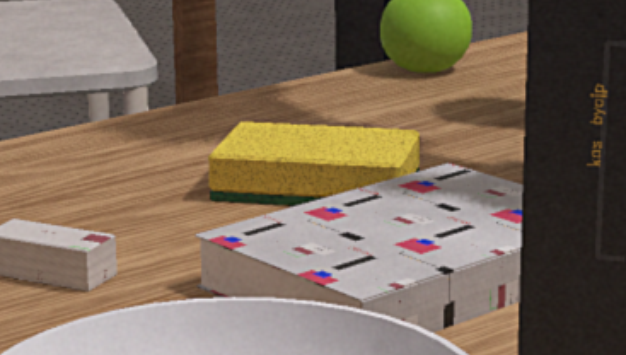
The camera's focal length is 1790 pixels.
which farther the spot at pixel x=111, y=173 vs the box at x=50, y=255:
the spot at pixel x=111, y=173
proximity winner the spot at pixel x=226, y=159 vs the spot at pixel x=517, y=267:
the spot at pixel x=517, y=267
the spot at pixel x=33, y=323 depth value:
83.2 centimetres
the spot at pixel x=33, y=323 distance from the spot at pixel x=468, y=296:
20.3 centimetres
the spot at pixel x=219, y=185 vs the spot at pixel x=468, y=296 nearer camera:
the spot at pixel x=468, y=296
